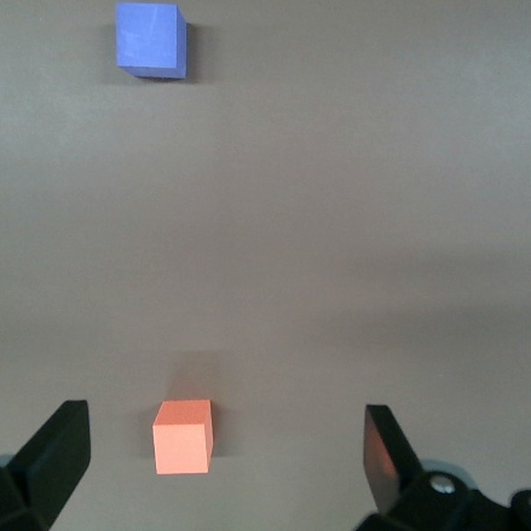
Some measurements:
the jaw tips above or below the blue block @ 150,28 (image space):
below
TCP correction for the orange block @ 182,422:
0.079m to the left, 0.193m down
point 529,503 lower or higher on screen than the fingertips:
lower
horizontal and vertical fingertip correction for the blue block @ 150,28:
0.095m to the left, 0.234m up
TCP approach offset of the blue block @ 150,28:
0.324m
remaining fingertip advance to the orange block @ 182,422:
0.361m
